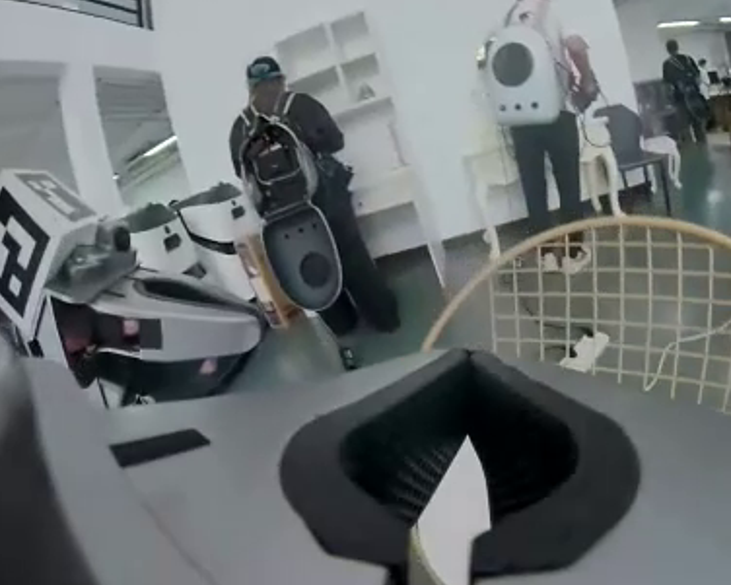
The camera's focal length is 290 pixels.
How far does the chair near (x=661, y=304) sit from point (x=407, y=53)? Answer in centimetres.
approx. 218 centimeters
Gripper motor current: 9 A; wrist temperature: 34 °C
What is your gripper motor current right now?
My gripper motor current is 9 A.
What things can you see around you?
I can see a few people wearing backpacks, white shelves, a chair, a round rim with a grid, and a box with black-and-white markers.
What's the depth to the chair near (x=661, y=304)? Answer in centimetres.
approx. 88 centimeters
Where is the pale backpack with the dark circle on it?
On a person's back
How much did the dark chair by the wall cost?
I can't tell what the chair cost just by looking at it.
